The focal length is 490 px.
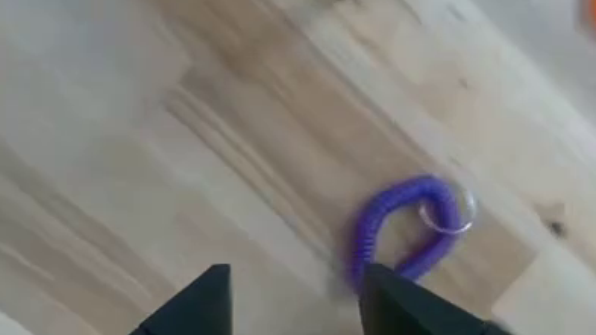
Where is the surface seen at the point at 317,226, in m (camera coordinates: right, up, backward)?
(0.008, -0.026, -0.212)

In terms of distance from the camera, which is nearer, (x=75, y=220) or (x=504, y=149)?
(x=75, y=220)

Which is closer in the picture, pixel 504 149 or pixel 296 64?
pixel 296 64

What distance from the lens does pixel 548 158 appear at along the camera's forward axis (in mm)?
232

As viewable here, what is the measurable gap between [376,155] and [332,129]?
22 millimetres

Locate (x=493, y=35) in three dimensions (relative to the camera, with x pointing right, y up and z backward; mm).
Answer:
(84, 56, -222)

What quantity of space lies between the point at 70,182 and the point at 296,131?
94 millimetres

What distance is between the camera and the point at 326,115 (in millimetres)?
210

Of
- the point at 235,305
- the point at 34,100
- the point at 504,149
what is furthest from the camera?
the point at 504,149

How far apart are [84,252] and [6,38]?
88 mm

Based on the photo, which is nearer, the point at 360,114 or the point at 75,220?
the point at 75,220

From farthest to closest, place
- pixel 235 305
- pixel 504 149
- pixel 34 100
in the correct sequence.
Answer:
pixel 504 149
pixel 235 305
pixel 34 100

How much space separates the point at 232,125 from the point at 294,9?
5.3 centimetres

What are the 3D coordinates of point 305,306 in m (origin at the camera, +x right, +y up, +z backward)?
(0.003, -0.061, -0.214)

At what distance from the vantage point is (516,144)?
228mm

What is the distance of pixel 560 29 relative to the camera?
22.9 cm

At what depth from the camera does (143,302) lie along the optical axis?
199mm

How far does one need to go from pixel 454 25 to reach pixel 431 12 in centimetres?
1.1

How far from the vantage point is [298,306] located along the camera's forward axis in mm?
213

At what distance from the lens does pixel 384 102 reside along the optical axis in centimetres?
21.4

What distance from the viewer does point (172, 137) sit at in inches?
7.77

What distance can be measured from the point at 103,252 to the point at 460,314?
156mm

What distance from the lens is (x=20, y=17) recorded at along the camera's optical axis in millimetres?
183
